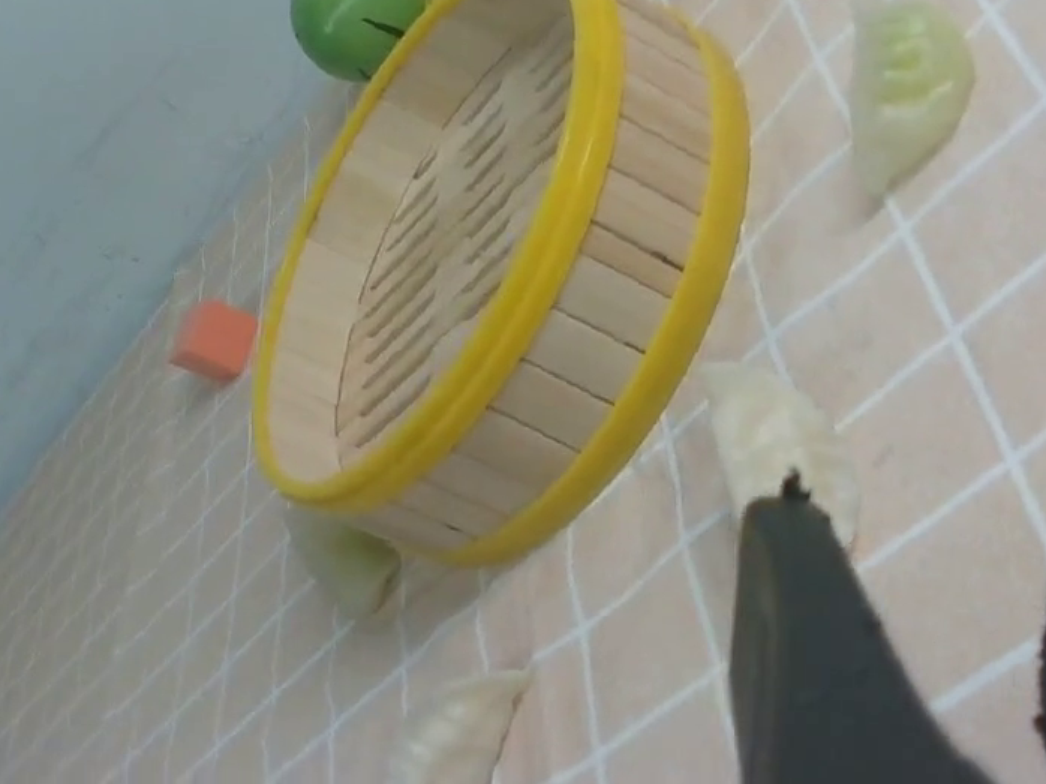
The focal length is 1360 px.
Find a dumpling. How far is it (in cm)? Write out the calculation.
Position in the image: (772, 430)
Edge pixels: (722, 467), (842, 443)
Size in pixels = √((842 - 722)² + (467 - 443)²) = 122 px
True size ≈ 3.1 cm
Distance = focal length · true size / size in pixels = 1360 · 3.1 / 122 = 34.6 cm
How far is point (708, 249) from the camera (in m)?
0.421
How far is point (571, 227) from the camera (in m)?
0.401
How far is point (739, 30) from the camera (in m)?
0.474
